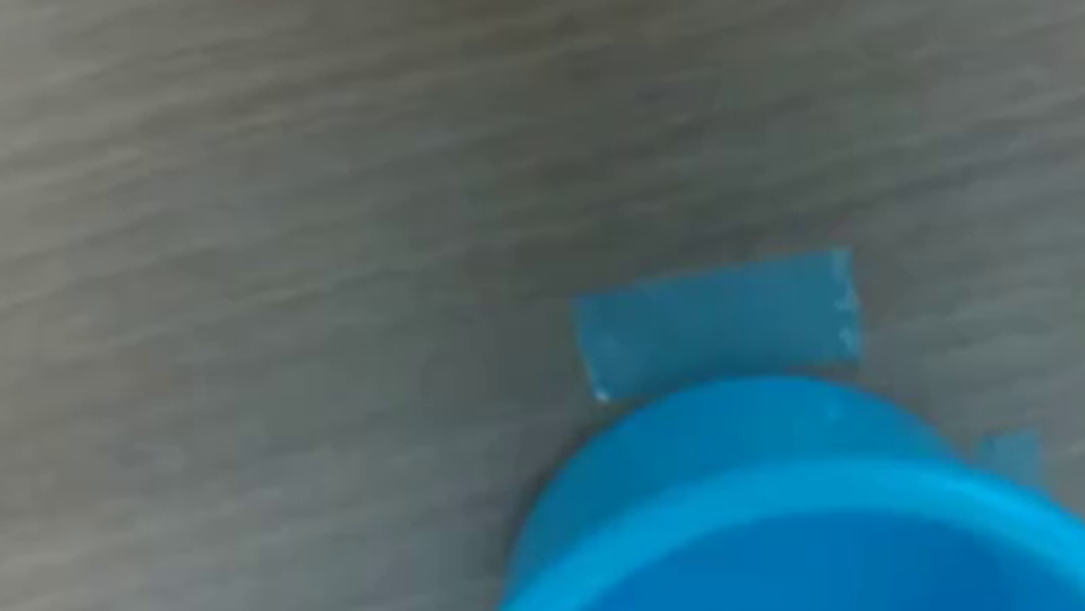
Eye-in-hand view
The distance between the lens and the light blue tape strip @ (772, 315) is 26 centimeters.
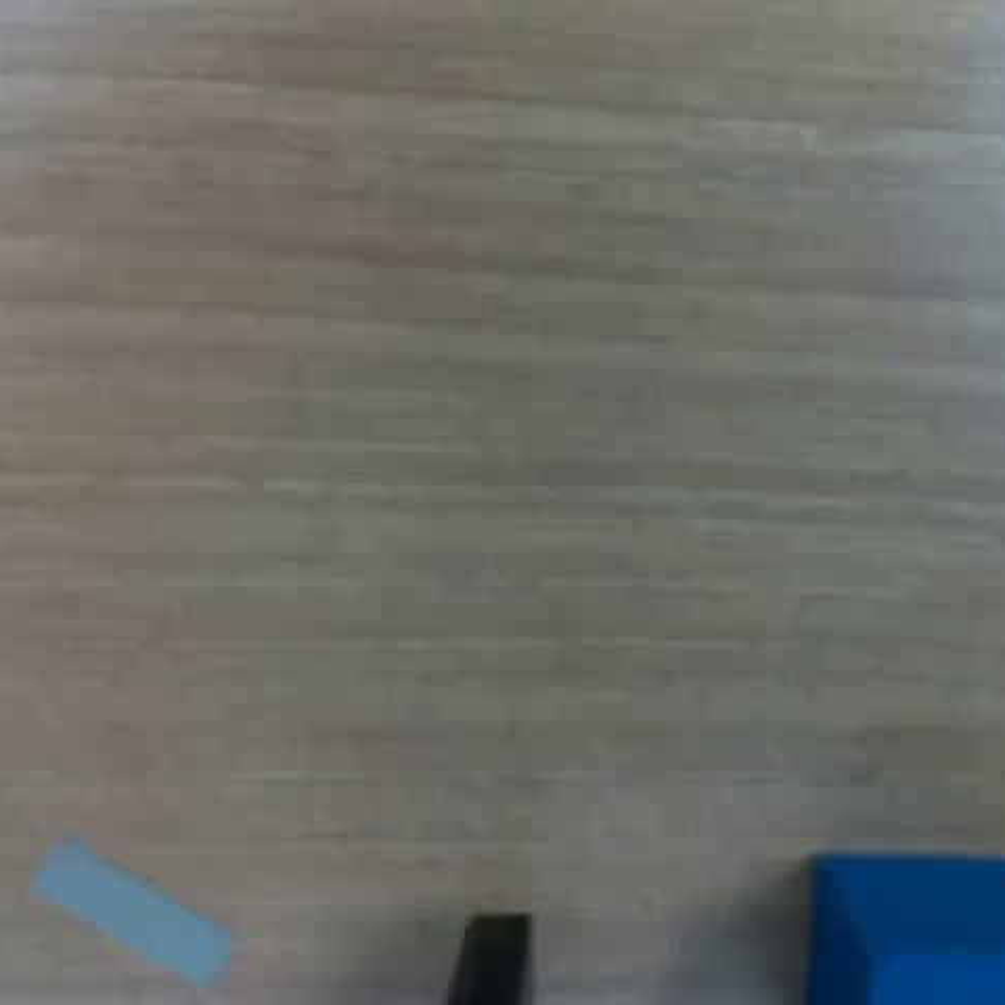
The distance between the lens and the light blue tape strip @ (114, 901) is 15 centimeters.
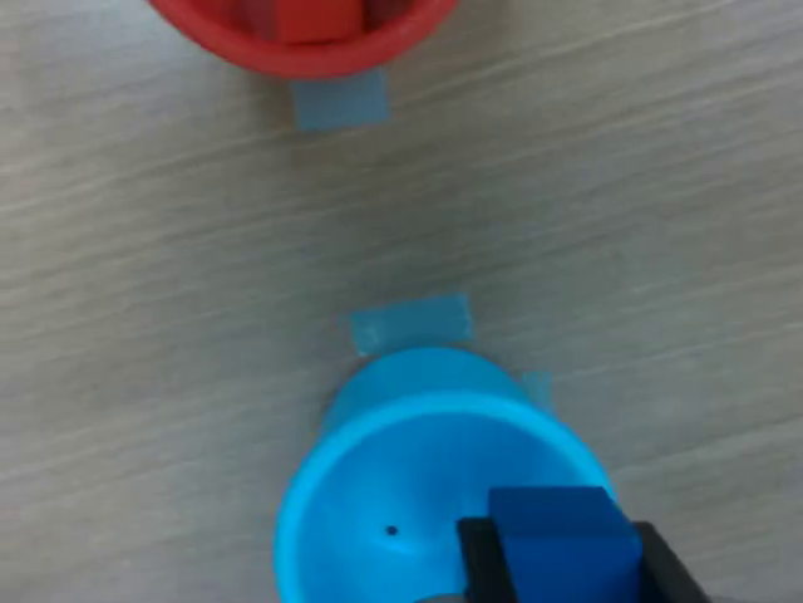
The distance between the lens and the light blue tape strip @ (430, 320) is 28 centimeters.
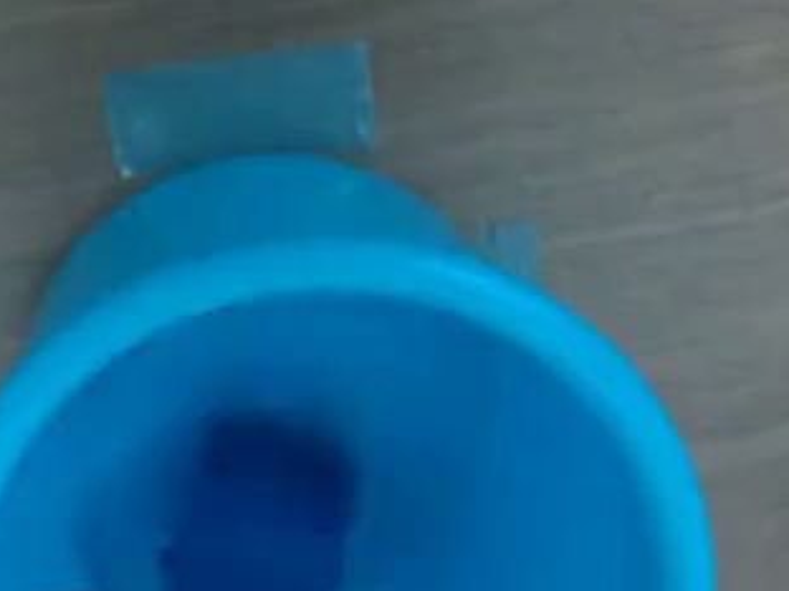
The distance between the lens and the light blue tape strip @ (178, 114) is 25 centimeters.
